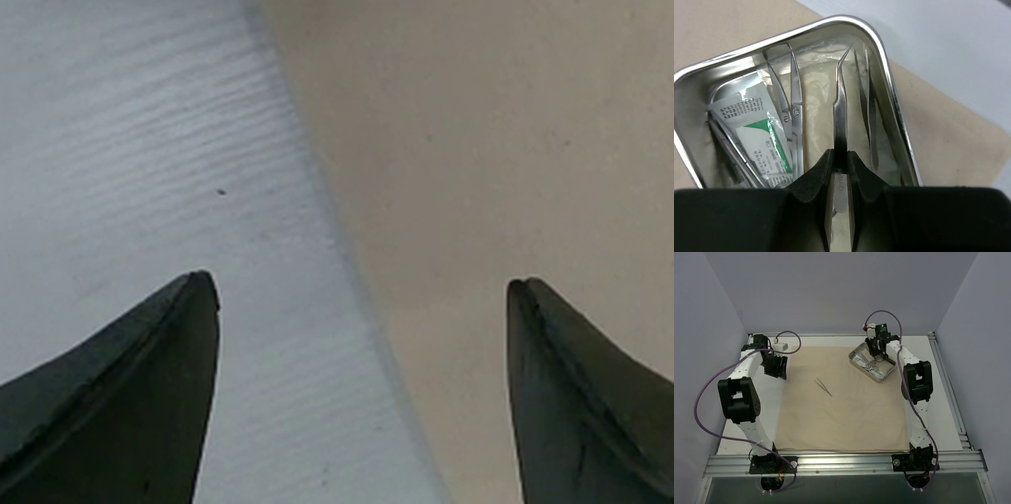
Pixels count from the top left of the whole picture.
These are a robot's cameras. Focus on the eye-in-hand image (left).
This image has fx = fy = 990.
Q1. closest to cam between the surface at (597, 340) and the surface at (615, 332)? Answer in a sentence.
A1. It's the surface at (597, 340).

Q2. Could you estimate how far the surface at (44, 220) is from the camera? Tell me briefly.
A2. 22.4 cm or so.

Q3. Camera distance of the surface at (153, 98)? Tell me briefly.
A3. Roughly 21.1 cm from the viewpoint.

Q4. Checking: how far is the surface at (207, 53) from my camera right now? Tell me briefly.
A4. Approximately 20.7 cm.

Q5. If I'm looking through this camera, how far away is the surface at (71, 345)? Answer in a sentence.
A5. It's about 24.1 cm away.

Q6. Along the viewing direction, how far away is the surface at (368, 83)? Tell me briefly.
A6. Maybe 21.4 cm.

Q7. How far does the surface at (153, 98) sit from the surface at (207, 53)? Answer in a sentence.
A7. They're about 1.6 cm apart.

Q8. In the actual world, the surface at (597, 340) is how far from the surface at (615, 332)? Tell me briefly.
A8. Roughly 15.2 cm.

